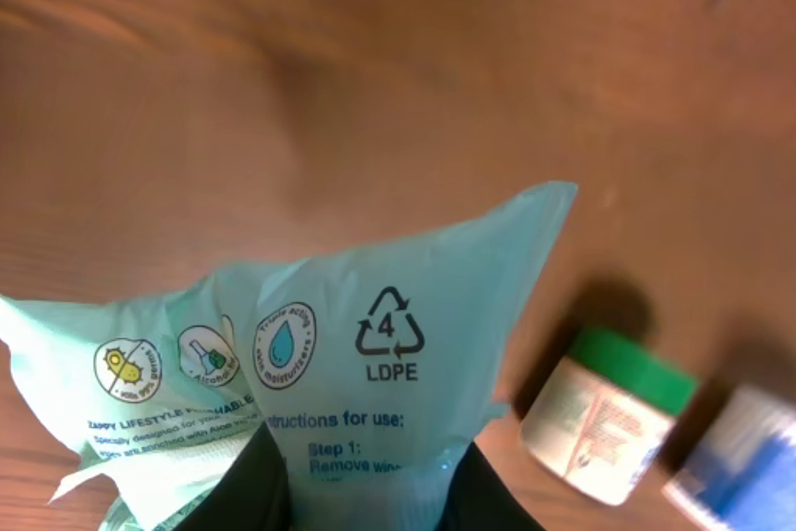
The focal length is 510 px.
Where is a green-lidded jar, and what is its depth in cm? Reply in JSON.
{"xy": [616, 396], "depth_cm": 26.8}
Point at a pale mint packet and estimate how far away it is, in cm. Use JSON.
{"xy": [373, 326], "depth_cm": 7.8}
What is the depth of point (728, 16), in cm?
29.7
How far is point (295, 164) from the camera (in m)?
0.292
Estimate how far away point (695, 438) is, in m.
0.333
